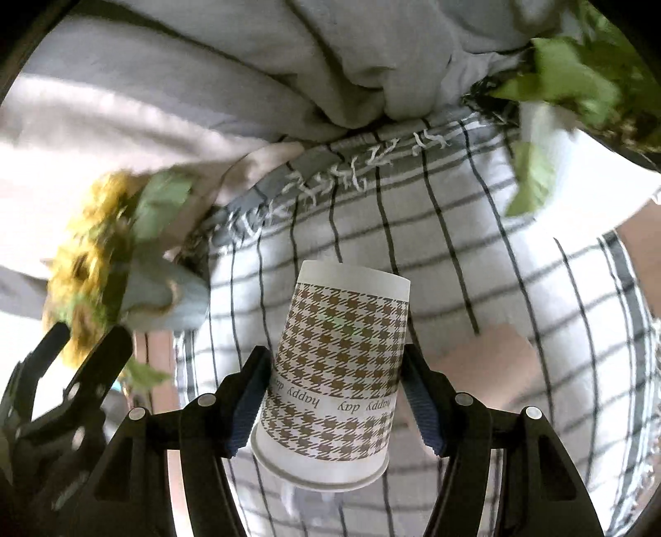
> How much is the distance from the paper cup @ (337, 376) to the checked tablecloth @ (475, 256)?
The Euclidean distance from the paper cup @ (337, 376) to the checked tablecloth @ (475, 256) measures 20.5 centimetres.
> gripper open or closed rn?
It's open, with the two fingers spread apart on either side of the cup.
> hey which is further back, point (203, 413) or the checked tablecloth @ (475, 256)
Of point (203, 413) and the checked tablecloth @ (475, 256), the one farther from the camera is the checked tablecloth @ (475, 256).
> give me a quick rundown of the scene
A paper cup with a brown and white houndstooth pattern sits between two black gripper fingers, over a checked cloth with a fringed edge. There are yellow flowers in a grey container on the left and a leafy green plant in a white pot at the upper right. Grey and pale pinkish fabric fills the top left.
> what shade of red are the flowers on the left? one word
Yellow
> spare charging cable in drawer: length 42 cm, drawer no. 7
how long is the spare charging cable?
The spare charging cable is 42 cm long.
